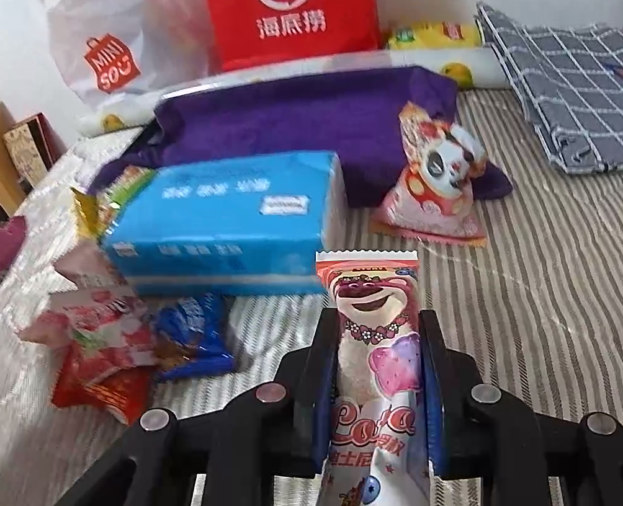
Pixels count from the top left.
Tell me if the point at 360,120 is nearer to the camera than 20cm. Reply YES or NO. NO
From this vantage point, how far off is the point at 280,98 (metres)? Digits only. 0.436
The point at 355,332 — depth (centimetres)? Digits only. 11.2
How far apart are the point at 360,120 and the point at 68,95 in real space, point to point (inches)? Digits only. 27.8
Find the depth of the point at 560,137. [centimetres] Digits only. 26.1
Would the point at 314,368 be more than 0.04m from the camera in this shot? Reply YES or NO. YES
